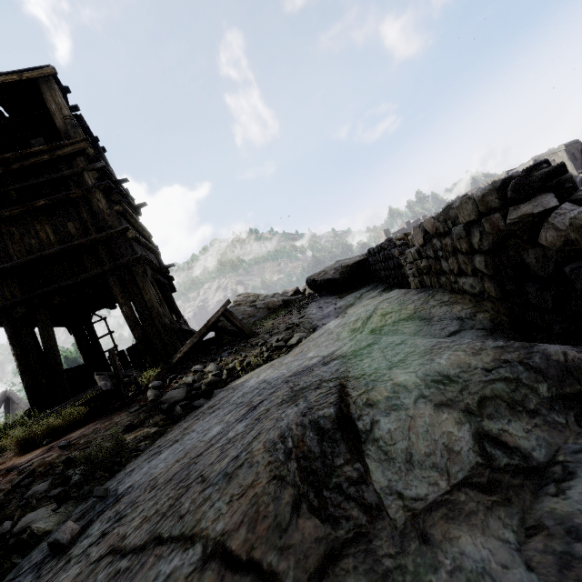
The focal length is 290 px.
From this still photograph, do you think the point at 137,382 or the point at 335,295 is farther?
the point at 335,295

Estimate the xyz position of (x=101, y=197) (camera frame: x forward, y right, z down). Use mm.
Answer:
(7691, -5011, -2464)

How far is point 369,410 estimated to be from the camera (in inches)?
44.7

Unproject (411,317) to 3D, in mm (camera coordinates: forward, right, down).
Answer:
(2551, 1056, 235)

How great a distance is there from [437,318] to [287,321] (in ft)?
13.6

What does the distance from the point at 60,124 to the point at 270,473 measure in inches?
425

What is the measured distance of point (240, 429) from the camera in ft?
5.05

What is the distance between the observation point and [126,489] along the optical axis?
165 centimetres

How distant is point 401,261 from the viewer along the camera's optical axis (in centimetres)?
435

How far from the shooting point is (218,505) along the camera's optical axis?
3.17ft

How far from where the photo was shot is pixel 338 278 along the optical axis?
300 inches

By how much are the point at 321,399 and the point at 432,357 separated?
1.82 feet

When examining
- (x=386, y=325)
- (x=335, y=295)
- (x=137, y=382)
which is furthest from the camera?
(x=335, y=295)

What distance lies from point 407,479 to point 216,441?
1085 millimetres

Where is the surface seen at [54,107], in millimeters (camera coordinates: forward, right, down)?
(8062, -6563, -5077)

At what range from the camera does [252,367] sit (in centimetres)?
397

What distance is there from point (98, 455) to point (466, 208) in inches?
120

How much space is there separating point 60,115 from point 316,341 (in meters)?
9.77

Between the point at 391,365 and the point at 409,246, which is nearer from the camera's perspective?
the point at 391,365

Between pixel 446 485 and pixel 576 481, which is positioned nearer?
pixel 576 481

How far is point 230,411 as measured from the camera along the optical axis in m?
2.10

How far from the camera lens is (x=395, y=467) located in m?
0.87

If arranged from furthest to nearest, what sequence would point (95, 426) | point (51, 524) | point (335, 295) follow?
point (335, 295) > point (95, 426) > point (51, 524)
